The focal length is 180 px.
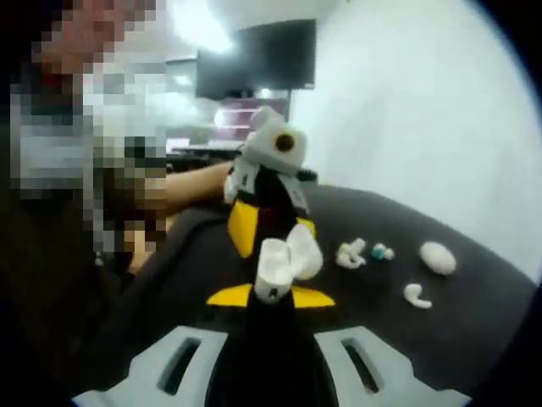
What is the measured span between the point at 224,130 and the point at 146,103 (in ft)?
8.274

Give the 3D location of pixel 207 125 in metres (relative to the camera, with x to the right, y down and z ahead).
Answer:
(-0.943, -1.173, 2.345)

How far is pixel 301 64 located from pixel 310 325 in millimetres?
758

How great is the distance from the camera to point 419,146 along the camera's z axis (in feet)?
1.525

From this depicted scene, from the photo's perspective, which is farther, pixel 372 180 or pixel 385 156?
pixel 372 180

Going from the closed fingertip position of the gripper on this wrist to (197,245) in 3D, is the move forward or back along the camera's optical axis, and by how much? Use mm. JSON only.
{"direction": "forward", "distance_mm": 47}

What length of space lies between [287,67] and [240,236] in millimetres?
709

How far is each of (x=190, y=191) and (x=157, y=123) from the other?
9.212 feet

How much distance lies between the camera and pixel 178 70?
2033 millimetres

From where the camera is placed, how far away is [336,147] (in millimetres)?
1065

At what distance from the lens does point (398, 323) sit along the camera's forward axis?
0.283 ft

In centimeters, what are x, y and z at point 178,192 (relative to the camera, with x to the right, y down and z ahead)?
(-15.6, -2.1, 27.3)

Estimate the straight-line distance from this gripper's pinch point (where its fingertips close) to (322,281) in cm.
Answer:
3.7

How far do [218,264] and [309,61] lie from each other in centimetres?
72.2

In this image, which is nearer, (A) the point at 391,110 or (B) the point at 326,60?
(A) the point at 391,110

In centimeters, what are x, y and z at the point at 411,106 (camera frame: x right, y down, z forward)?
(54.9, -38.6, 46.2)

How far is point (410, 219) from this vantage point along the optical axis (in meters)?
0.368

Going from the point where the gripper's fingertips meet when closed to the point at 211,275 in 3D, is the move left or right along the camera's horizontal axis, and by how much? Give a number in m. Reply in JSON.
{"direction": "left", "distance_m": 0.060}

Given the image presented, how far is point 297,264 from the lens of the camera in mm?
106

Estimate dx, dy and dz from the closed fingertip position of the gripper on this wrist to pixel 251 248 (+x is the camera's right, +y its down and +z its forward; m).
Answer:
(-0.027, -0.021, 0.009)

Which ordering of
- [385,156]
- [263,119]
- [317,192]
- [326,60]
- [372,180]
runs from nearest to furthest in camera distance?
[263,119] < [317,192] < [385,156] < [372,180] < [326,60]

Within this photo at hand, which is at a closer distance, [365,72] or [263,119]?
[263,119]

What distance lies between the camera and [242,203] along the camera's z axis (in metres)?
0.166

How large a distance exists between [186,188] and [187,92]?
281.0cm

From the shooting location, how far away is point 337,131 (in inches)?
40.80

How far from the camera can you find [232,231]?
16.6 centimetres

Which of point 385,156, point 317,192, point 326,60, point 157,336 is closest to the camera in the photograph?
point 157,336
